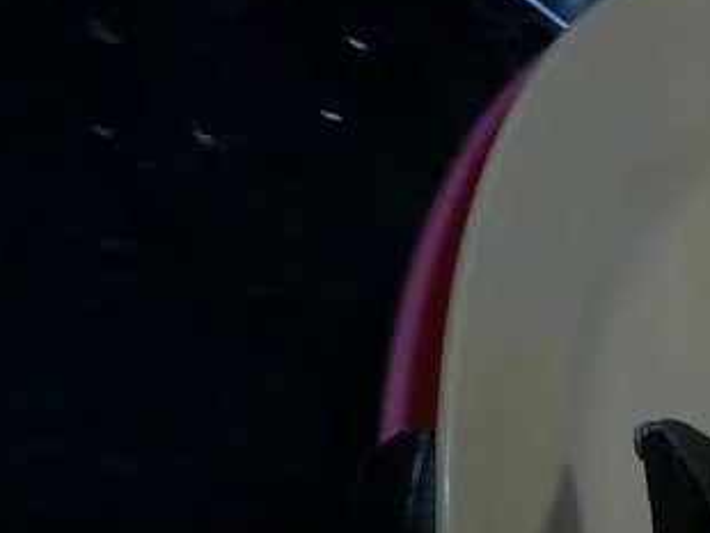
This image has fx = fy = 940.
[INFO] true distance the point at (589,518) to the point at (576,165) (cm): 5.1
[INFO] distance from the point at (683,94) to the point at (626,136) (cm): 2.2
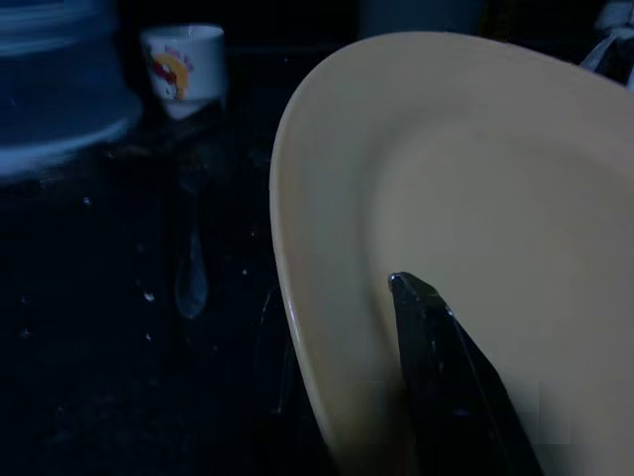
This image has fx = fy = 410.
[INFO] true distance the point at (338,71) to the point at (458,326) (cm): 9.7
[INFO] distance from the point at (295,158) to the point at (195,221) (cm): 18.5
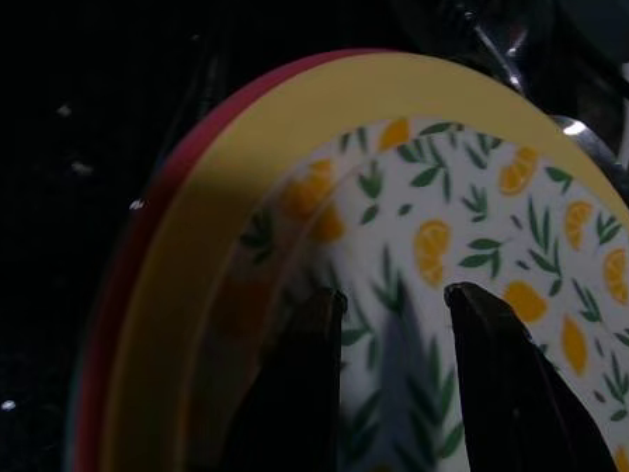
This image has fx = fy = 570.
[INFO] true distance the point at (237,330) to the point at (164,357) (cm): 1.8
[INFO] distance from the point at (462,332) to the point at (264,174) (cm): 5.0
